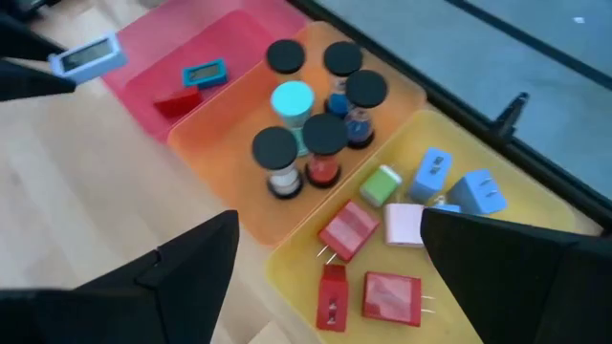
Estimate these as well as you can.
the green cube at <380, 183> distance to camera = 353 mm
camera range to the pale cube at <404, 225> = 338 mm
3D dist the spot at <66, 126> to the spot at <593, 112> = 1867 mm
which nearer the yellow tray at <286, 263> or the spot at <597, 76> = the yellow tray at <286, 263>
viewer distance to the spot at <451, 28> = 1595 mm
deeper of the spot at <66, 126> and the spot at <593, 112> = the spot at <593, 112>
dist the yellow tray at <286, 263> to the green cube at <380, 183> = 140 mm
